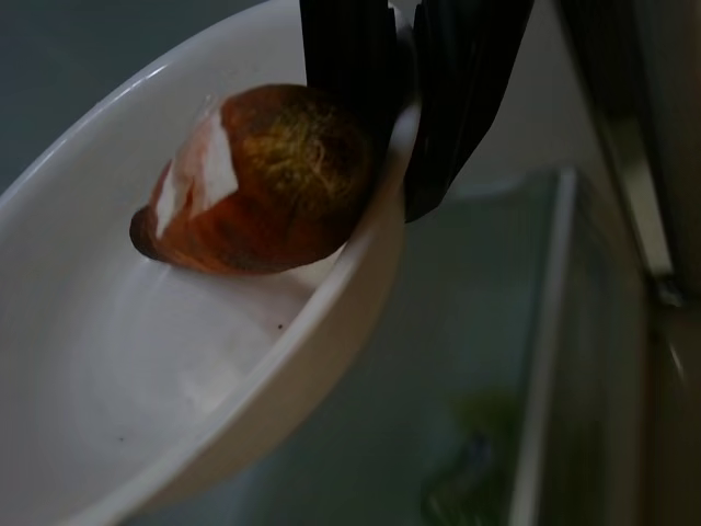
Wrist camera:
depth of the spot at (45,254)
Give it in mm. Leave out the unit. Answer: 151
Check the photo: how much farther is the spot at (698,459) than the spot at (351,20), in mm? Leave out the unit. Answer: 397
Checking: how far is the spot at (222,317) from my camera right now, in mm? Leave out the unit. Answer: 135
